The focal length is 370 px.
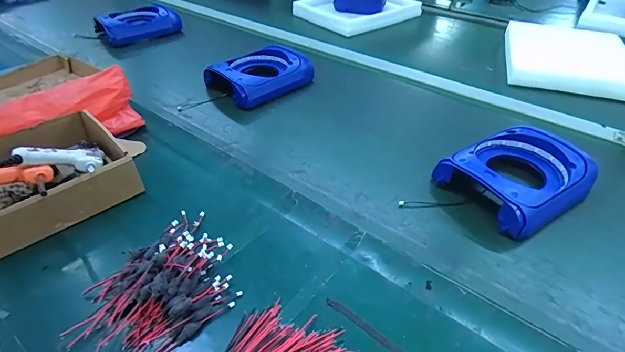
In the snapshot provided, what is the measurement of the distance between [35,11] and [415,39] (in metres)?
1.135

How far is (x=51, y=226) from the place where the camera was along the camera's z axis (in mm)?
502

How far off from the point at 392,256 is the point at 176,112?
0.540 meters

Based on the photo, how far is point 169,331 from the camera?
0.408 metres

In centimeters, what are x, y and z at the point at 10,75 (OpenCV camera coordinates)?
(-59.6, -19.9, 73.3)

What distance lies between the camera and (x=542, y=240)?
54.2cm

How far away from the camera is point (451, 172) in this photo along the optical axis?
1.940 ft

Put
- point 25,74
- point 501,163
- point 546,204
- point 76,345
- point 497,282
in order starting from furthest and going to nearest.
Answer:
point 25,74, point 501,163, point 546,204, point 497,282, point 76,345

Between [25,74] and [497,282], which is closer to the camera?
[497,282]

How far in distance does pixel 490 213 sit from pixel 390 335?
27.4cm

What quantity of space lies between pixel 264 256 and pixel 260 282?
0.045 metres

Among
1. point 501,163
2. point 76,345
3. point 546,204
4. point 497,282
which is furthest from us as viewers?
point 501,163

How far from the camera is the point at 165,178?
0.625m

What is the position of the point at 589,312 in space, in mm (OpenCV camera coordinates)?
(340, 168, 455)

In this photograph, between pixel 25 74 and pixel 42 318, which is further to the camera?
pixel 25 74

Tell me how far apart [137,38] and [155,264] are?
0.798 meters

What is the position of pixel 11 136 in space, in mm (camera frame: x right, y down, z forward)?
(-454, -59, 559)

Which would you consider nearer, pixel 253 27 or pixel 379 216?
pixel 379 216

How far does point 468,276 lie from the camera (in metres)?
0.492

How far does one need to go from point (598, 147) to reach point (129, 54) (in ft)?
3.617

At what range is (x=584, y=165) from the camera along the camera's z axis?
581 mm

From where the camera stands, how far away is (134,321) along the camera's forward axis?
0.411m

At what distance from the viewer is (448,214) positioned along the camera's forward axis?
1.908 ft
